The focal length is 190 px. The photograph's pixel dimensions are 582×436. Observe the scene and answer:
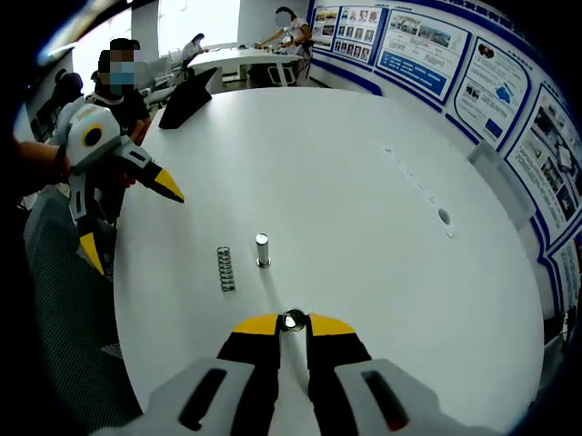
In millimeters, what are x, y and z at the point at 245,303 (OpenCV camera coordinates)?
(-55, 91, 200)

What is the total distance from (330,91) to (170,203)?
2.450 ft

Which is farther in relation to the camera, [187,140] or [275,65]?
[275,65]

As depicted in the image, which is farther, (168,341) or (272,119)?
(272,119)

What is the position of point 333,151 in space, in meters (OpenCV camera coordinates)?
(0.082, -0.154, 0.380)

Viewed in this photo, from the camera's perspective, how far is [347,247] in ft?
0.842

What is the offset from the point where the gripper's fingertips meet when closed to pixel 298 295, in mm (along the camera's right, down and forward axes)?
(1, 22, 87)

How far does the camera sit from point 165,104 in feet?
4.837

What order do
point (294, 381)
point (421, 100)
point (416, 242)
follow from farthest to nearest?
1. point (421, 100)
2. point (416, 242)
3. point (294, 381)

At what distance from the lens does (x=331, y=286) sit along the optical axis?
22.3 centimetres

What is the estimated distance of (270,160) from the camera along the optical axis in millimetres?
339

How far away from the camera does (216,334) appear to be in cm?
17.4

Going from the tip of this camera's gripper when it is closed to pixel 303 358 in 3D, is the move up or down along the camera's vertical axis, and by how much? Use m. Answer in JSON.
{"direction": "down", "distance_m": 0.085}

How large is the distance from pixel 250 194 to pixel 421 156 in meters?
0.497

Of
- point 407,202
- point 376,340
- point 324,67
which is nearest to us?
point 376,340

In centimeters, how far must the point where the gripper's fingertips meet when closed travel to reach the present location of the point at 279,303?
8.7

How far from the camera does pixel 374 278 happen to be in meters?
0.234

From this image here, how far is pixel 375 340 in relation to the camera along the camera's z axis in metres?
0.188

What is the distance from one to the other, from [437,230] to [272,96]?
0.610 metres

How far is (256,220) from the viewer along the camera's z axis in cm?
26.4

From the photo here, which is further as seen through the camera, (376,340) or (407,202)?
(407,202)

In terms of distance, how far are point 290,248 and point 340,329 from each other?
0.545 feet

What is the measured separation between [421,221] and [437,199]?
0.383ft

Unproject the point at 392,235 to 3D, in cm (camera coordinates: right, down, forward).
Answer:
(15.5, 1.9, 27.7)

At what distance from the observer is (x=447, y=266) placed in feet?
0.839

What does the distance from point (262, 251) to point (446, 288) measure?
0.299m

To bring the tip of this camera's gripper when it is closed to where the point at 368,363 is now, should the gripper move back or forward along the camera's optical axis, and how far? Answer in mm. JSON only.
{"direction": "back", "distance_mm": 72}
